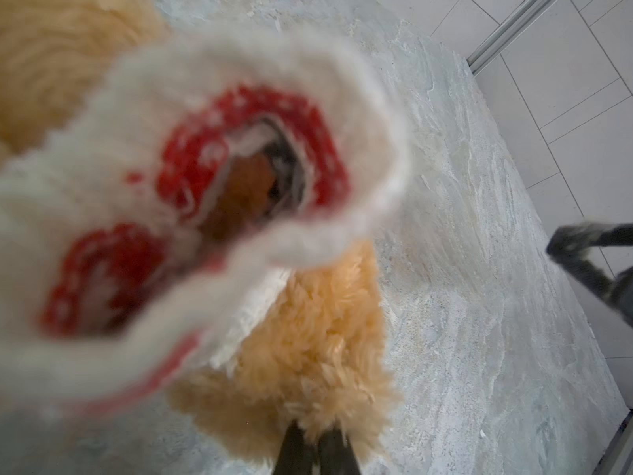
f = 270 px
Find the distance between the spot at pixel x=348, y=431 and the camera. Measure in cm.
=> About 7.9 cm.
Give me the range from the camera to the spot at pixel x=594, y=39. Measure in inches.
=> It's roughly 20.1 in from the lens.
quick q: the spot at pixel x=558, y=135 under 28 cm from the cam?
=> no
